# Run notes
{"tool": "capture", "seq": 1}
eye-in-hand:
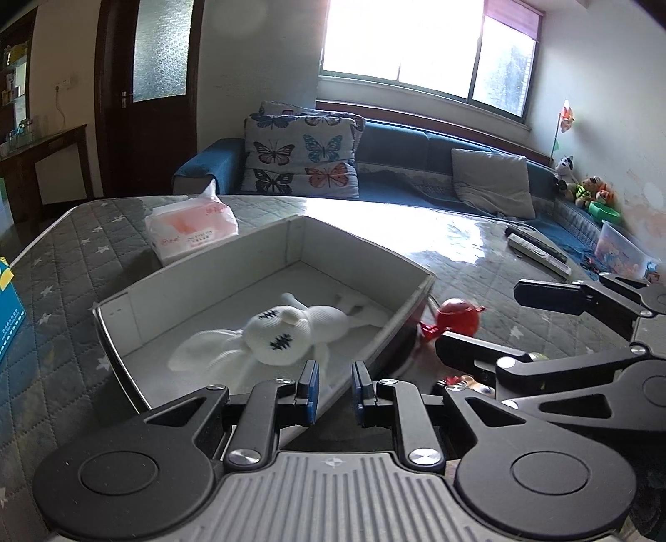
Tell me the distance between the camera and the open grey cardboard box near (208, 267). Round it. 0.30 meters
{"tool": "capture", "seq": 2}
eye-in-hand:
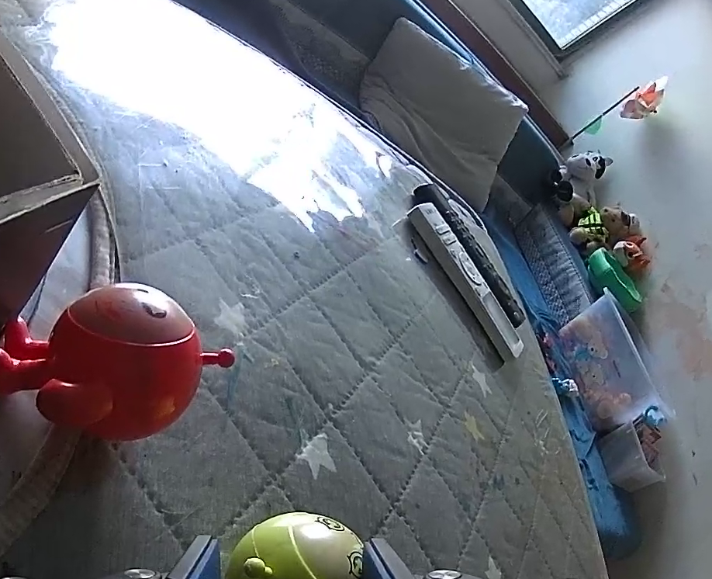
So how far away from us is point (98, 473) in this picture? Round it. 0.16 meters
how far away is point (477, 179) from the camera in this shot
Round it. 1.94 meters
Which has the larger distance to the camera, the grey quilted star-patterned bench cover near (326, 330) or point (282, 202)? Point (282, 202)
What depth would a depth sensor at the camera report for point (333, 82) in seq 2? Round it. 1.74 meters
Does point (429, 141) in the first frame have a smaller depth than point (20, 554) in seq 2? No
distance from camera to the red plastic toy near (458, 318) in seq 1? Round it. 0.30 meters
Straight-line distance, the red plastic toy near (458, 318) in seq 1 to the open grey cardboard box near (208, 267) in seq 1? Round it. 0.26 meters
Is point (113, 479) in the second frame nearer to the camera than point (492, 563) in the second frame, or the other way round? Point (113, 479) in the second frame
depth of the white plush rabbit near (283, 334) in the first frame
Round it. 0.25 meters
